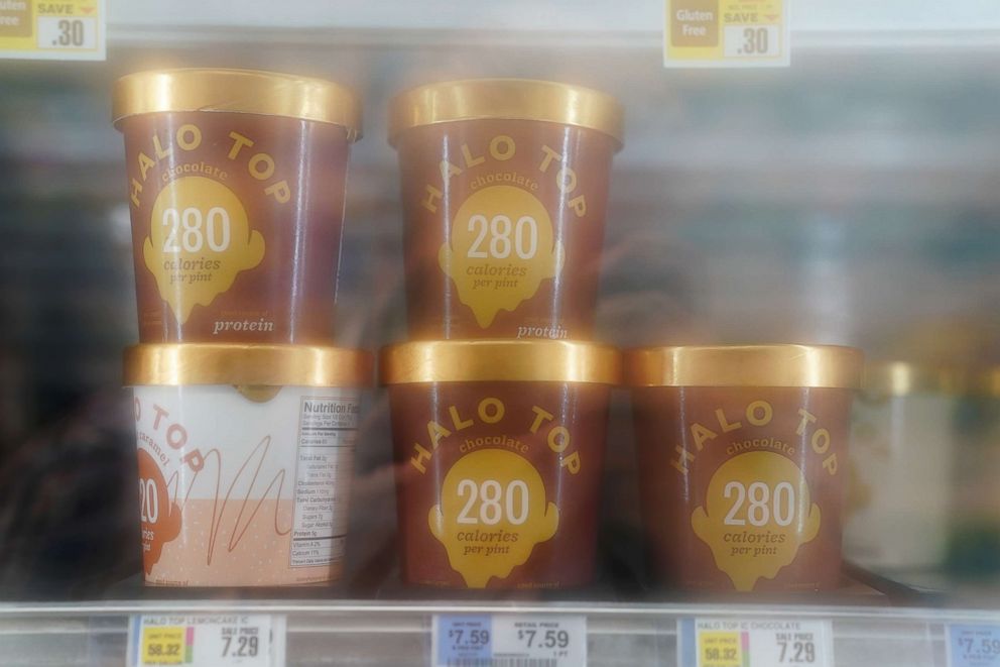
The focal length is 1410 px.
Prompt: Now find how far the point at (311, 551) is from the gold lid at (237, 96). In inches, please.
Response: That's roughly 7.1 in.

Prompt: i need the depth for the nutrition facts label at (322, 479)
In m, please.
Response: 0.557 m, roughly.

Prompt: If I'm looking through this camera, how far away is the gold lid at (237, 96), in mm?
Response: It's roughly 552 mm from the lens.

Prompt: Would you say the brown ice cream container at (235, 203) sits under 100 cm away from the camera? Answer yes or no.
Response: Yes

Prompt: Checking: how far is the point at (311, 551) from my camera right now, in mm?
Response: Roughly 553 mm from the viewpoint.

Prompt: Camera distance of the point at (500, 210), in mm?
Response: It's about 560 mm away.

